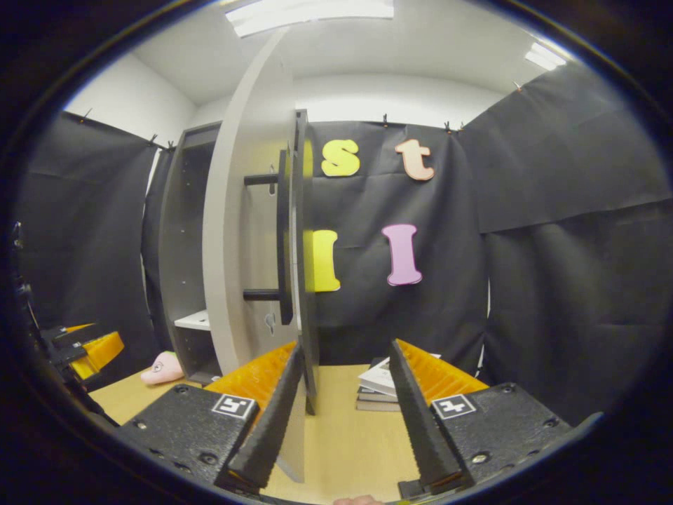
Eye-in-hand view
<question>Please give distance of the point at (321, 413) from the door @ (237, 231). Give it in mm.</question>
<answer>approx. 658 mm</answer>
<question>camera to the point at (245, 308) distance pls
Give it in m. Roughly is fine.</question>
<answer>approx. 0.15 m</answer>
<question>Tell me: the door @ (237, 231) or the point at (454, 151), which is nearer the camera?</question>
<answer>the door @ (237, 231)</answer>
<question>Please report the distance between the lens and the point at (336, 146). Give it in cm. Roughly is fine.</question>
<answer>approx. 106 cm</answer>
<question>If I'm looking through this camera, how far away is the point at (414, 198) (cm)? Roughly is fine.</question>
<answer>approx. 101 cm</answer>
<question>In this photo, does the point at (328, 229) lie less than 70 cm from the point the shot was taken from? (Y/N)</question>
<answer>N</answer>
